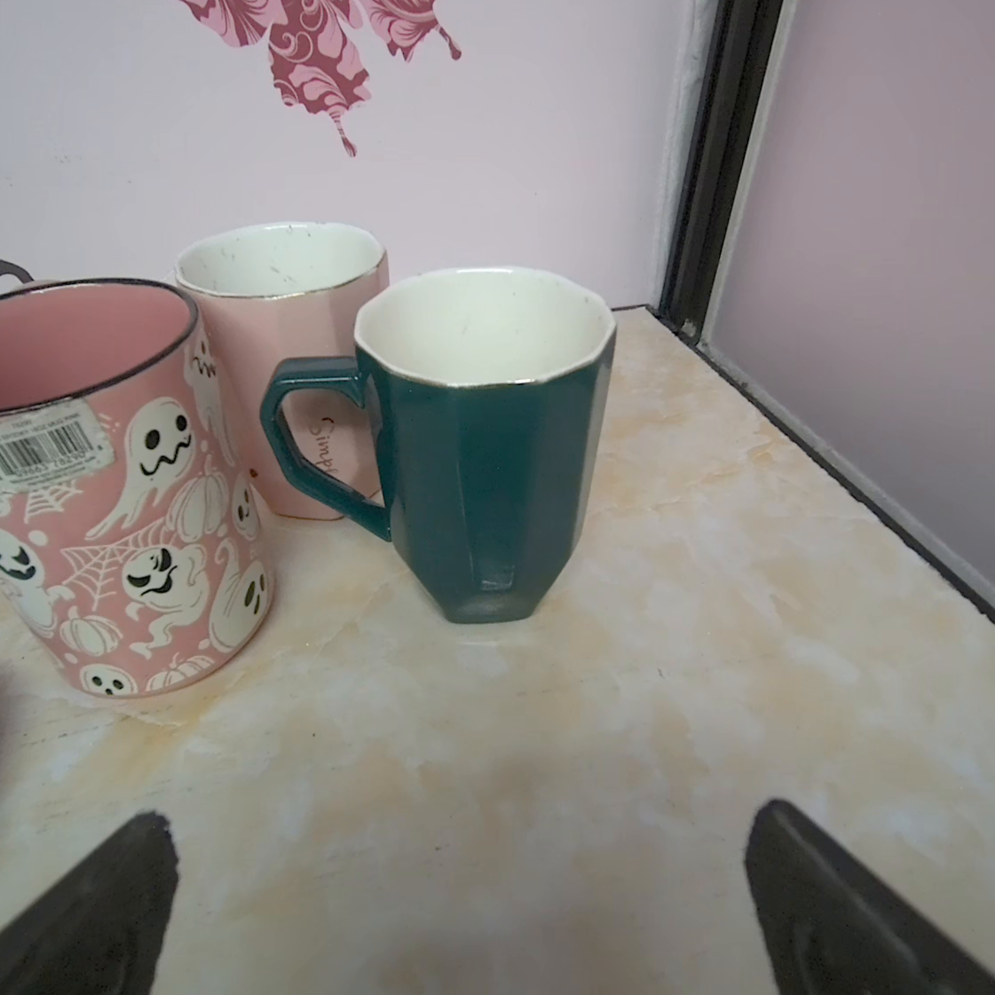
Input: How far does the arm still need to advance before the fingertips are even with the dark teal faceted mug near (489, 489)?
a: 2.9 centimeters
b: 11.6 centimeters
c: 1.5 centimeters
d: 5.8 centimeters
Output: b
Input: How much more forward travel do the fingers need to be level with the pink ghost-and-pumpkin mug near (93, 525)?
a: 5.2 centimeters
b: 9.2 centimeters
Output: b
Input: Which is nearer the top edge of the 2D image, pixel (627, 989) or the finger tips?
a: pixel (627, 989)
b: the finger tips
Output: b
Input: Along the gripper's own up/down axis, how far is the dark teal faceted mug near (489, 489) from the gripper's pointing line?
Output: 0.4 centimeters up
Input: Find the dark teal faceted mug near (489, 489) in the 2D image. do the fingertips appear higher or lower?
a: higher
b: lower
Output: b
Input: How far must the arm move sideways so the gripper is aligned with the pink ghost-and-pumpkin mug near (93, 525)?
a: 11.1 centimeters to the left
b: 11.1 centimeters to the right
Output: a
